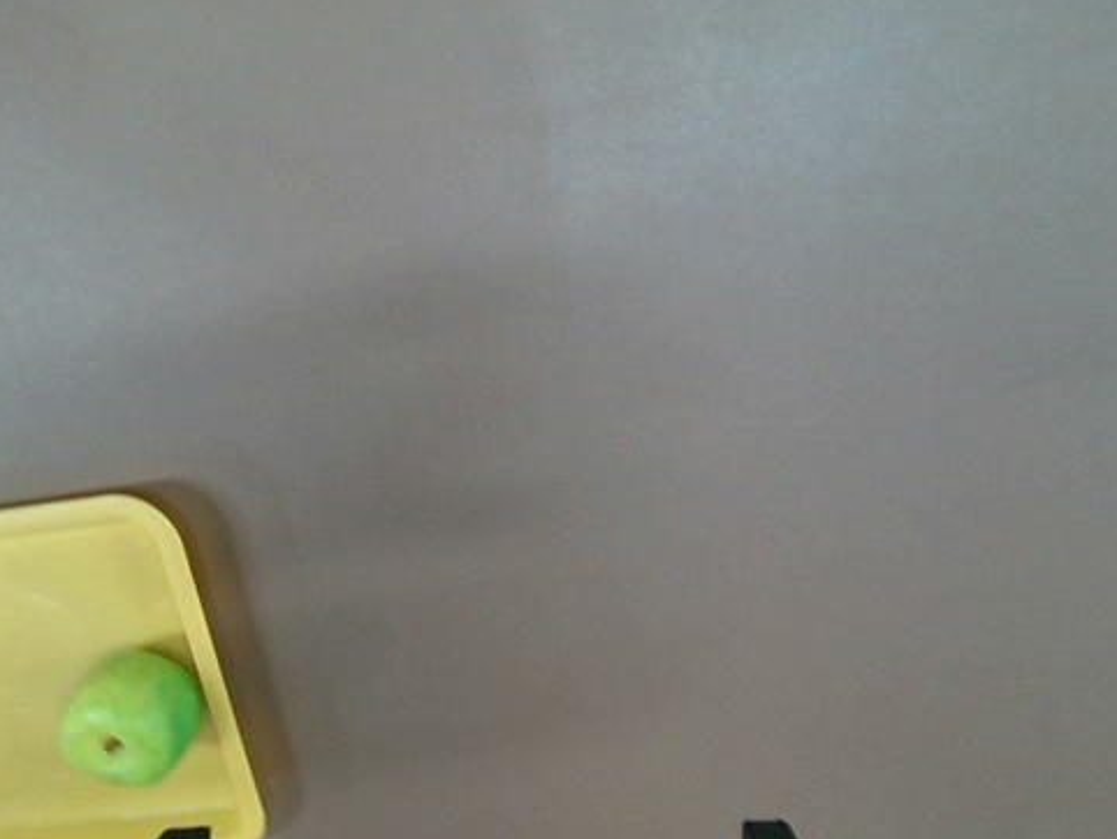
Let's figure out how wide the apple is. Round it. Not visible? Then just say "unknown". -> I'd estimate 0.07 m.
